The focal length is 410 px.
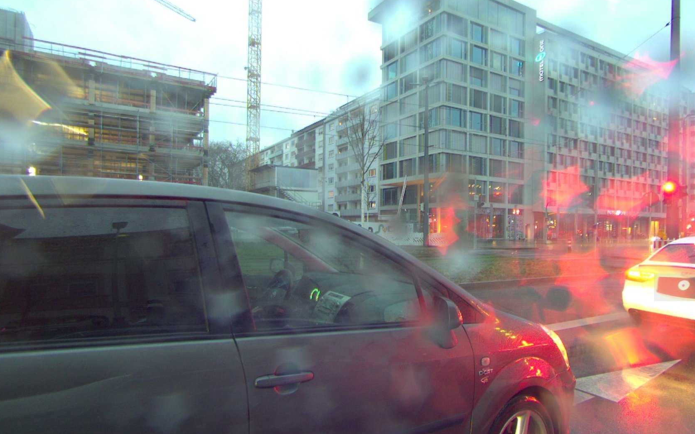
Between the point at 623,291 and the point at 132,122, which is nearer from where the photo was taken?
the point at 623,291

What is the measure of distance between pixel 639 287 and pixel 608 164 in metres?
81.9

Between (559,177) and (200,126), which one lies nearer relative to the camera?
(200,126)

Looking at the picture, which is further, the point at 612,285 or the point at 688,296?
the point at 612,285

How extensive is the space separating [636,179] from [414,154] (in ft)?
163

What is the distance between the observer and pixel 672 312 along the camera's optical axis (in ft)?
17.3

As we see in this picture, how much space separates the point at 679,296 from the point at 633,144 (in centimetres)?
9057

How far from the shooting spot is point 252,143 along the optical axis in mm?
65672

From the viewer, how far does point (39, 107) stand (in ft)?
124

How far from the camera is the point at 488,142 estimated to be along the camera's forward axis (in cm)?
6086

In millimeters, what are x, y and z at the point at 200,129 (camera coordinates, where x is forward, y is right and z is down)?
(41649, -15251, -8706)

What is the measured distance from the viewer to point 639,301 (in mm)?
5612

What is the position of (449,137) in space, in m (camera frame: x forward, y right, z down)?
(56.62, 13.93, -10.47)

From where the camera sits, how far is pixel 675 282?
532 cm

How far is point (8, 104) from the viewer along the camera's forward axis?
34785mm

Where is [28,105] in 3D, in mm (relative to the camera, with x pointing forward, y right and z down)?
(37250, -30047, -10060)

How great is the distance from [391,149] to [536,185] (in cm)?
2311

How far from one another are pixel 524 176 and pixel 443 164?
57.6 feet

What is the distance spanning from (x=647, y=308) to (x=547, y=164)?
66015 millimetres

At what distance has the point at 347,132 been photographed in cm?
1179

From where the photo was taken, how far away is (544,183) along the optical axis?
64.3 meters

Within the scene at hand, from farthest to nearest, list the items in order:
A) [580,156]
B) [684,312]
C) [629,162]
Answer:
[629,162]
[580,156]
[684,312]

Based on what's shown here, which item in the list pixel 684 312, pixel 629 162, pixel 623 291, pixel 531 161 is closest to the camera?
pixel 684 312
